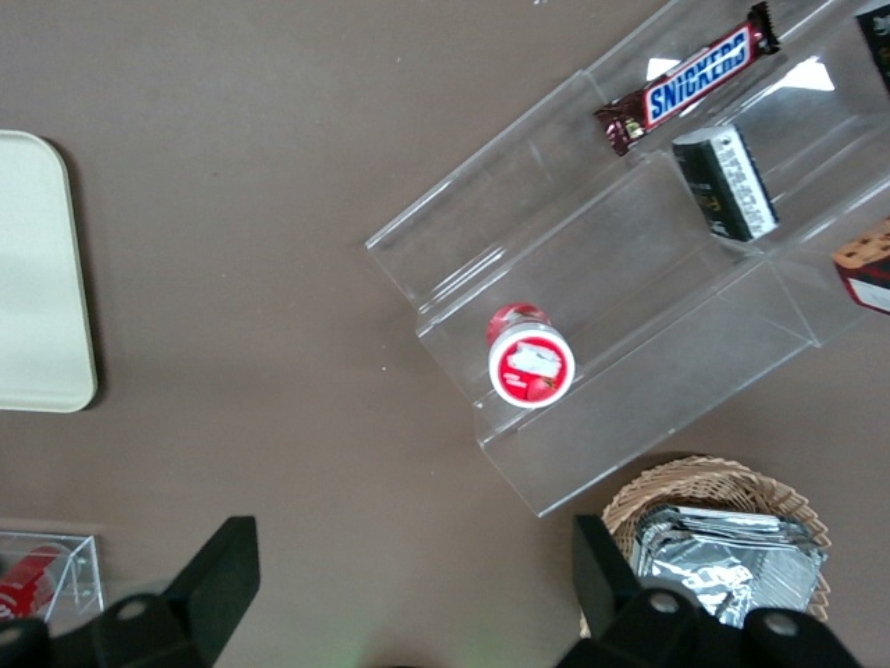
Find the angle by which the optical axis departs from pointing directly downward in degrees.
16
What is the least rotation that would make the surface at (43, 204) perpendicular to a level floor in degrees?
90
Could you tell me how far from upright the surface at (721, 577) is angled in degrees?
82
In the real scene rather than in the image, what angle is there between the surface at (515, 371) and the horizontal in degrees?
1
